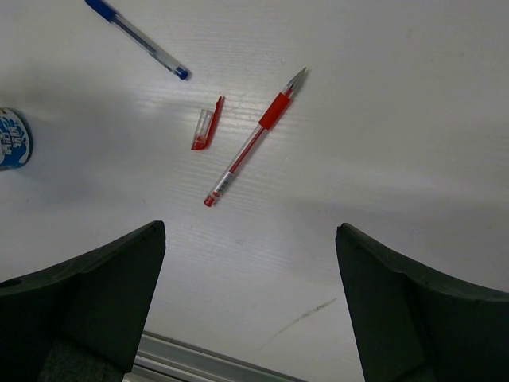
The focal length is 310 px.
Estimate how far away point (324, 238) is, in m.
0.254
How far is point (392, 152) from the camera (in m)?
0.229
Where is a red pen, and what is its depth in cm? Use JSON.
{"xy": [276, 109], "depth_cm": 23.9}
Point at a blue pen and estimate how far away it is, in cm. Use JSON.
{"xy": [112, 16], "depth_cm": 26.4}
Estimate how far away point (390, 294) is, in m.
0.086
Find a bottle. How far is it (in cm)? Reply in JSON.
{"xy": [17, 147], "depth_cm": 30.2}
